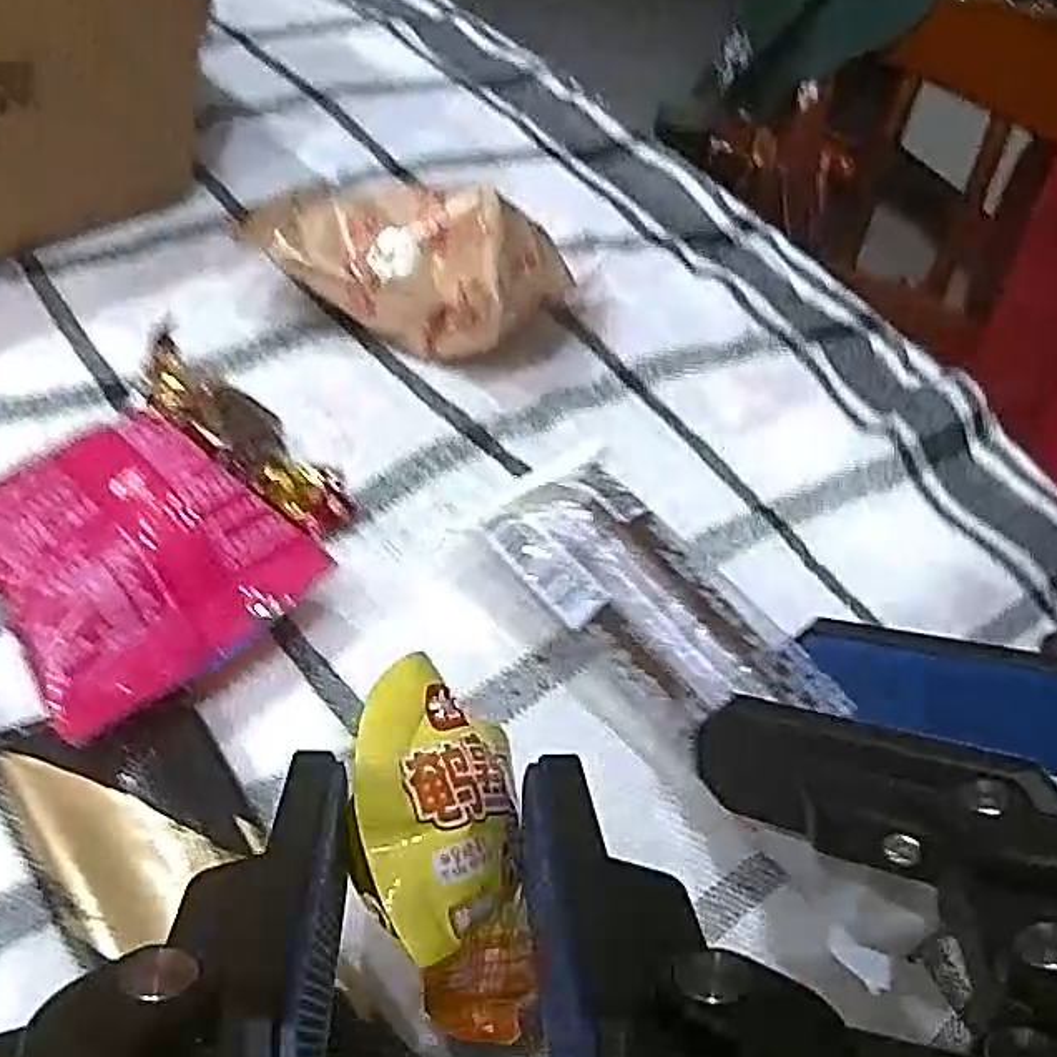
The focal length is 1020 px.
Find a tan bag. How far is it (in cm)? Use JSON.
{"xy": [414, 271], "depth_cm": 22.5}
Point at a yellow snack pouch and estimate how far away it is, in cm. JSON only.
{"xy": [447, 878], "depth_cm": 10.8}
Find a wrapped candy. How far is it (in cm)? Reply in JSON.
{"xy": [248, 437], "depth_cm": 20.4}
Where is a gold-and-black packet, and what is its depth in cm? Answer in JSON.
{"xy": [115, 828], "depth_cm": 15.2}
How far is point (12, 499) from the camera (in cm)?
17.6
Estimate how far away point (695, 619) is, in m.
0.16
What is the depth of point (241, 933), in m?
0.09
